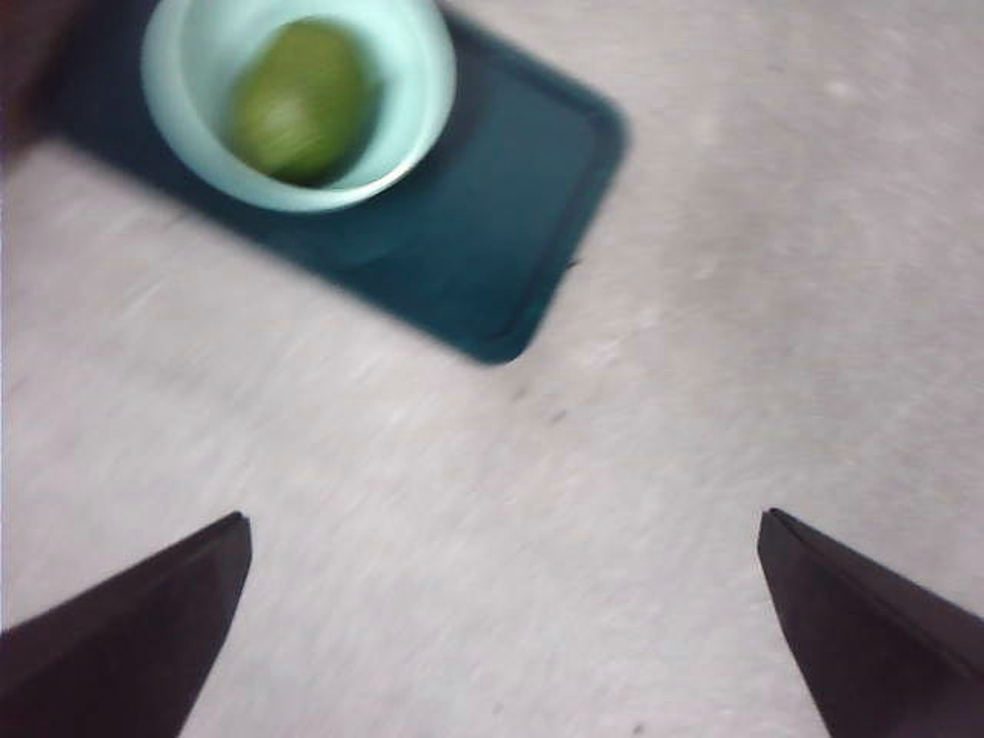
### how far in front of the tool tip is the avocado at (299,99), along the approach
Roughly 9.0in.

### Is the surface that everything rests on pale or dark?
Pale

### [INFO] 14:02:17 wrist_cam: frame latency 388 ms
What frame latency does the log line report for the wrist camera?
The log reports a frame latency of 388 ms.

### To center the bowl at (417,76) on the gripper's axis, what sideways and vertical motion is required?
Left by 1.6in; up by 3.2in.

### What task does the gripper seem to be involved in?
Moving a green fruit-like object into or out of a bowl

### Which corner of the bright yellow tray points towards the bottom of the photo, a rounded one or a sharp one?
A rounded one, but the tray is dark teal, not yellow

